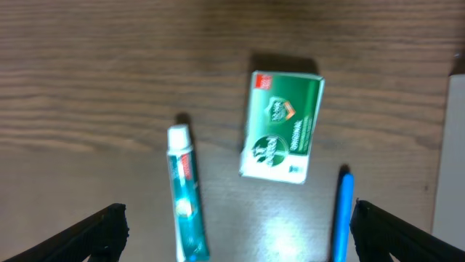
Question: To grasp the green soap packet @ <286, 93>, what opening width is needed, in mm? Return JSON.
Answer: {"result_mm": 53}

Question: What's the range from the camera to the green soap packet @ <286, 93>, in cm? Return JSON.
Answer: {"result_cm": 18.2}

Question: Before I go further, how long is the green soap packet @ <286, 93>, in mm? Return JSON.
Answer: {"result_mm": 86}

